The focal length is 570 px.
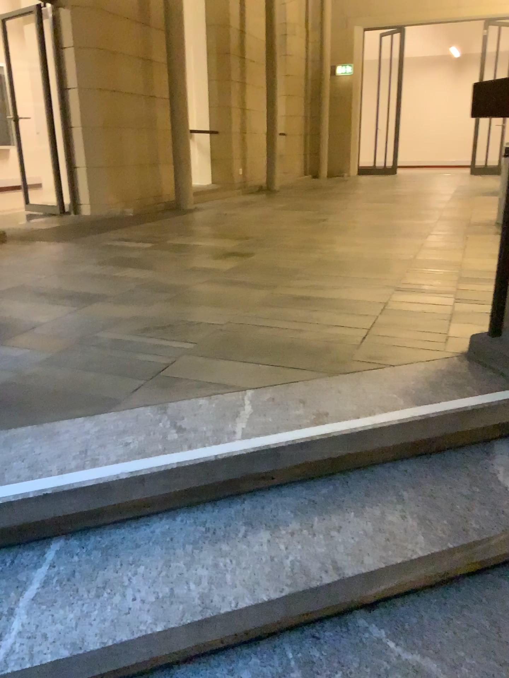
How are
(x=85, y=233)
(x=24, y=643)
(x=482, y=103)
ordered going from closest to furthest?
(x=24, y=643)
(x=482, y=103)
(x=85, y=233)

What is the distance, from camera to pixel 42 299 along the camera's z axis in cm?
288

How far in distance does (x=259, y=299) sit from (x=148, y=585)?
69.6 inches

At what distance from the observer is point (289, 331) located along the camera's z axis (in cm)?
234

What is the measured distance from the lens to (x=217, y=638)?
1205 mm

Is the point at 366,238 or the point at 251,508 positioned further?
the point at 366,238

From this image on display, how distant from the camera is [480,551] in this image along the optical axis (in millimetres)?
1355

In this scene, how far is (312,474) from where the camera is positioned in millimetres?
1588

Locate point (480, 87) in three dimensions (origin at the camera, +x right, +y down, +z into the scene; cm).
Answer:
(76, -82, 189)

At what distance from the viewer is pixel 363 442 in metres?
1.56

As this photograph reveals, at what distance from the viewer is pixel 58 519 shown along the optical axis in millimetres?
1346

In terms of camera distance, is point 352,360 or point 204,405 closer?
point 204,405

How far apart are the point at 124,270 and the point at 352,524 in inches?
97.9

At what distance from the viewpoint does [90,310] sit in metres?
2.69

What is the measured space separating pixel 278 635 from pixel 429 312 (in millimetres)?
1681

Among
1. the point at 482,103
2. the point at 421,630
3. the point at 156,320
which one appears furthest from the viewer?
the point at 156,320

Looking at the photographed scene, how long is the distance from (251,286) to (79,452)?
5.82 ft

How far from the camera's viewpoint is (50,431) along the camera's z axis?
1.56 m

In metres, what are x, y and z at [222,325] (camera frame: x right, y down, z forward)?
(-0.13, -0.02, 2.41)

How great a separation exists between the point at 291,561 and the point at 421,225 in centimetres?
424

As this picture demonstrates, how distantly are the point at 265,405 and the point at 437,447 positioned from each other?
0.54 meters

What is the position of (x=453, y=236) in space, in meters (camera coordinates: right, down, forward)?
(1.58, -0.76, 4.48)
